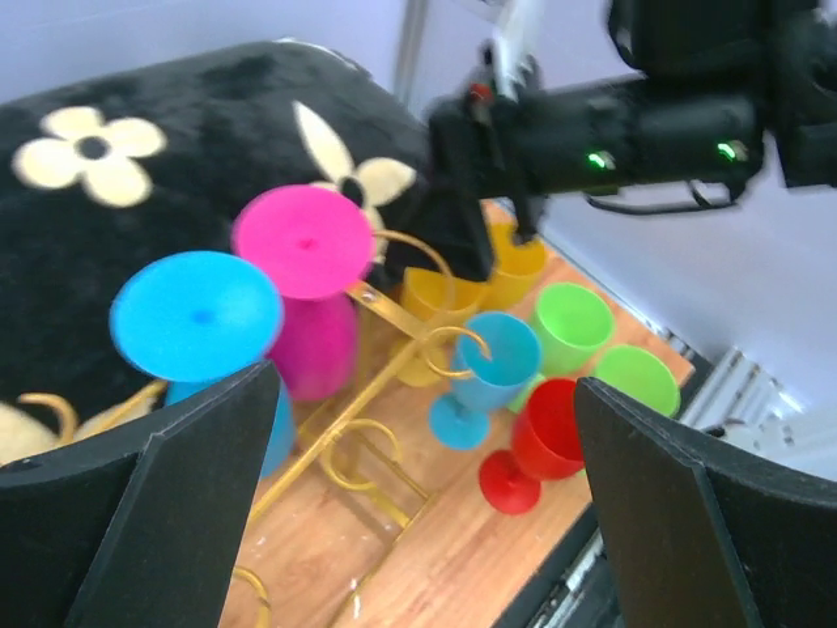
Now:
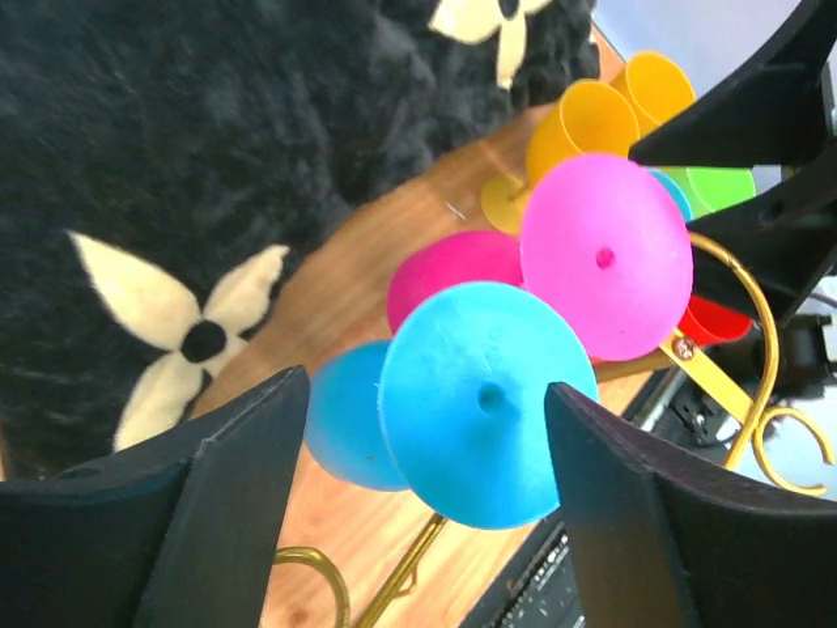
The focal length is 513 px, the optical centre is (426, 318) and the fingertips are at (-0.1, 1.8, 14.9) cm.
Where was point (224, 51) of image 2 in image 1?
[88, 253]
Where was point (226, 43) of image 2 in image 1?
[90, 247]
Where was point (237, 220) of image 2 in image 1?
[97, 374]
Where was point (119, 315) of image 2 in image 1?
out of view
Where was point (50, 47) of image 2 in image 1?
out of view
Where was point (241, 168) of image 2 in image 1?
[100, 334]
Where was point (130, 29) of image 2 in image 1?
[17, 244]
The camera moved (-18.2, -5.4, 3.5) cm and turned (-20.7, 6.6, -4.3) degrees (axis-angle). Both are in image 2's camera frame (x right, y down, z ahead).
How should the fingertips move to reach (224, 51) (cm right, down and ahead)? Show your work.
Same point in image 1: (88, 253)
Lens distortion: small
With the camera's turn undone = (88, 253) rotated by (20.7, -6.6, 4.3) degrees = (-47, -8)
Shift in x = -47 − 224 = -271 px
Pixels from centre = -47 − 426 = -473 px
Depth = (focal length × move right − pixels from centre × move ahead) ÷ shift = (513 × (-18.2) − (-473) × 3.5) ÷ (-271) = (-9336.6 − (-1655.5)) ÷ (-271) = -7681.1 ÷ (-271) = 28.3 cm
Right of the camera ≈ -11.3 cm
Down from the camera ≈ -15.0 cm
Offset = (right, down, depth) − fingertips = (-11.3, -15.0, 28.3) − (-0.1, 1.8, 14.9) = (-11.2, -16.8, 13.4) cm
Between the fingers? no
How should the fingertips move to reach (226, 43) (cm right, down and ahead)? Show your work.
Same point in image 1: (90, 247)
Lens distortion: small
With the camera's turn undone = (90, 247) rotated by (20.7, -6.6, 4.3) degrees = (-46, -16)
Shift in x = -46 − 226 = -272 px
Pixels from centre = -46 − 426 = -472 px
Depth = (focal length × move right − pixels from centre × move ahead) ÷ shift = (513 × (-18.2) − (-472) × 3.5) ÷ (-272) = (-9336.6 − (-1652)) ÷ (-272) = -7684.6 ÷ (-272) = 28.3 cm
Right of the camera ≈ -11.2 cm
Down from the camera ≈ -15.4 cm
Offset = (right, down, depth) − fingertips = (-11.2, -15.4, 28.3) − (-0.1, 1.8, 14.9) = (-11.1, -17.2, 13.4) cm
Between the fingers? no
